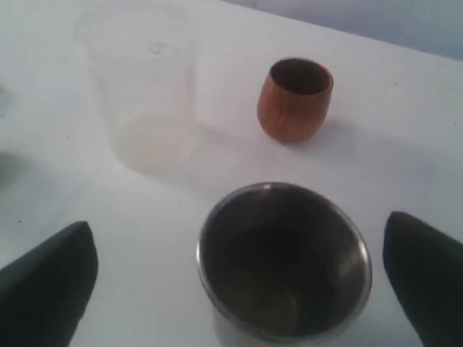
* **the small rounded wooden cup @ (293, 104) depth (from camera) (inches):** 14
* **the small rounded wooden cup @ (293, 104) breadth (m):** 0.07
